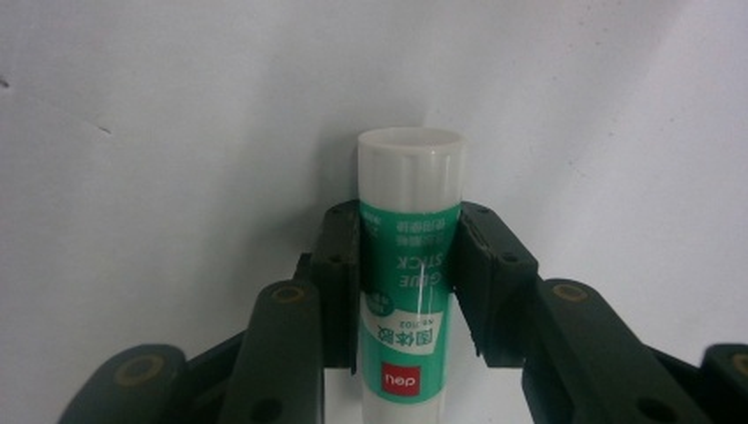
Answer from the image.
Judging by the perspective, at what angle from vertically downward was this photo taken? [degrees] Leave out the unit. 29
